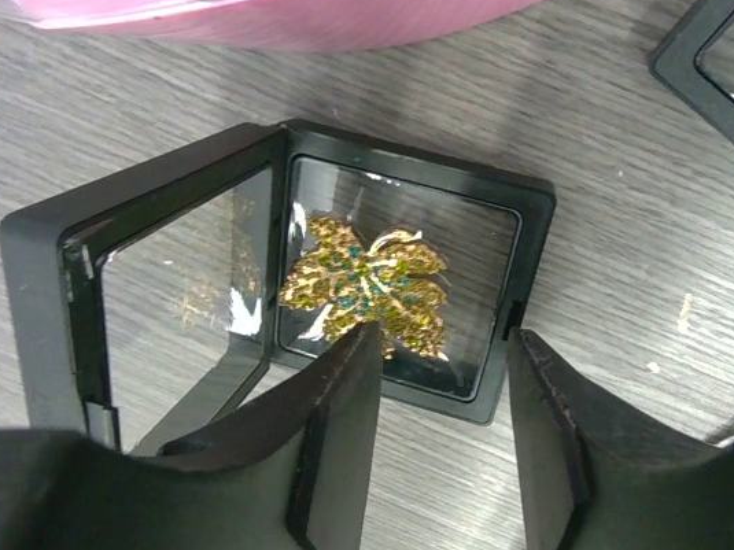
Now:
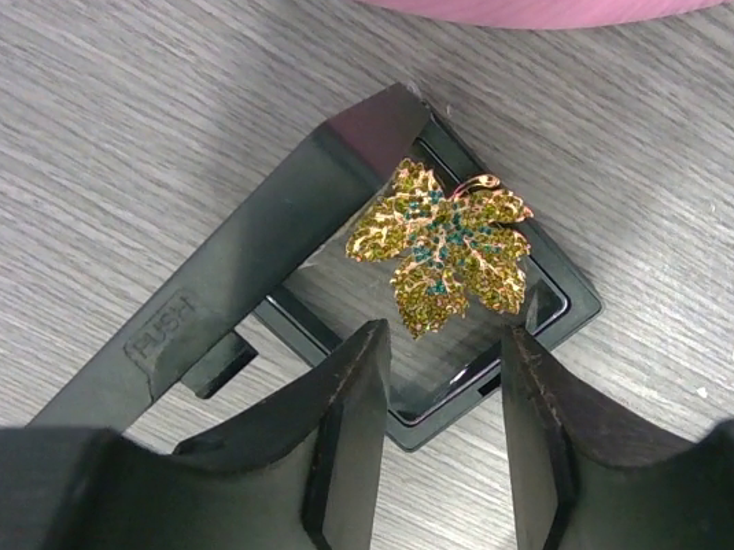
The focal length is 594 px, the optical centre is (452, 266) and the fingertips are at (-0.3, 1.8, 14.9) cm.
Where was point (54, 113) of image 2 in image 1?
[25, 164]
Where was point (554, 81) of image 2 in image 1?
[428, 68]
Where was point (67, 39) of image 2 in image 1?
[19, 99]
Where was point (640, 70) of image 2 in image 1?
[509, 42]
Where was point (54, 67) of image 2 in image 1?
[15, 125]
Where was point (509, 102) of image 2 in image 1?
[389, 95]
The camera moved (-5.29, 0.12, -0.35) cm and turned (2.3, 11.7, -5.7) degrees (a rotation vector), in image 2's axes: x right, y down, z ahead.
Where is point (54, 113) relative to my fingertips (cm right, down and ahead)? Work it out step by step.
In image 1: (25, 164)
Lens distortion: small
With the camera's turn undone = (25, 164) rotated by (-2.3, -11.7, 5.7) degrees = (-174, 115)
Parallax in x = -174 - 54 = -228 px
Pixels from centre = -174 - 452 = -626 px
Depth = (focal length * move right - pixels from centre * move ahead) / parallax = (594 * (-5.29) - (-626) * (-0.35)) / (-228) = (-3142.26 - 219.1) / (-228) = -3361.36 / (-228) = 14.7 cm
Right of the camera ≈ -10.0 cm
Down from the camera ≈ -3.8 cm
From the fingertips = (right, down, depth) - fingertips = (-10.0, -3.8, 14.7) - (-0.3, 1.8, 14.9) = (-9.7, -5.6, -0.2) cm
Between the fingers? no
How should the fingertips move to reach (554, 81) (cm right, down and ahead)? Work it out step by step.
In image 1: (428, 68)
Lens distortion: small
With the camera's turn undone = (428, 68) rotated by (-2.3, -11.7, 5.7) degrees = (324, 82)
Parallax in x = 324 - 554 = -230 px
Pixels from centre = 324 - 452 = -128 px
Depth = (focal length * move right - pixels from centre * move ahead) / parallax = (594 * (-5.29) - (-128) * (-0.35)) / (-230) = (-3142.26 - 44.8) / (-230) = -3187.06 / (-230) = 13.9 cm
Right of the camera = (x - centre x) * depth / focal length = (554 - 452) * 13.9 / 594 = 2.4 cm
Down from the camera = (y - centre y) * depth / focal length = (81 - 266) * 13.9 / 594 = -4.3 cm
From the fingertips = (right, down, depth) - fingertips = (2.4, -4.3, 13.9) - (-0.3, 1.8, 14.9) = (2.7, -6.1, -1.0) cm
Between the fingers? no
